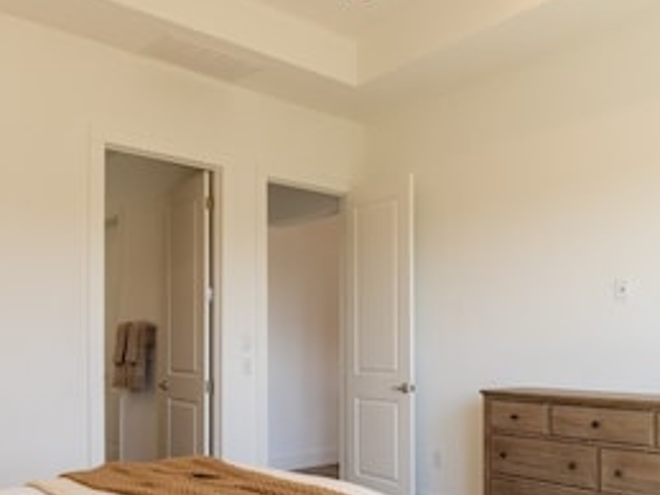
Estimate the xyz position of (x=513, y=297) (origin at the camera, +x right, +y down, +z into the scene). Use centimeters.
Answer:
(111, 31, 399)

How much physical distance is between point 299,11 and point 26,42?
1442 millimetres

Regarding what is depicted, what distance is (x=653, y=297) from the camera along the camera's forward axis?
3341 millimetres

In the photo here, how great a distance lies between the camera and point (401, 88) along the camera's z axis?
4413 mm

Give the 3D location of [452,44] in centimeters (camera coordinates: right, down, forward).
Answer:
(67, -107, 380)

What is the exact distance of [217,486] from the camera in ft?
6.33

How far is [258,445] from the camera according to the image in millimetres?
4250

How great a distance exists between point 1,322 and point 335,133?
8.47 ft

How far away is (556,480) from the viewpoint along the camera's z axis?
319cm

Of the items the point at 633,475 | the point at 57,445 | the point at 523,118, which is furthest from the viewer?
the point at 523,118

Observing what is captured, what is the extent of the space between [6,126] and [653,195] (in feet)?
10.7

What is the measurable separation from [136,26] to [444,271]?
2.29 metres

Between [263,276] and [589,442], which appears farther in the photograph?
[263,276]

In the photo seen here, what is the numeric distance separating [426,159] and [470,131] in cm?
37

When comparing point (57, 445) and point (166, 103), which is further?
point (166, 103)

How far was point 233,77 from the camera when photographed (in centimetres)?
427

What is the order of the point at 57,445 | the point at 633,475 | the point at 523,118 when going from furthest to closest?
the point at 523,118, the point at 57,445, the point at 633,475

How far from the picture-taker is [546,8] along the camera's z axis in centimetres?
342

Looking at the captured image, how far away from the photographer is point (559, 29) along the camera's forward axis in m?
3.64

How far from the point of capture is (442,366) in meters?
4.36

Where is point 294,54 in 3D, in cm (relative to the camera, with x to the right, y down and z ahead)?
(-19, -108, 408)

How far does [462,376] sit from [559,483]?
1.13 m

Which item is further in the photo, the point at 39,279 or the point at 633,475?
the point at 39,279
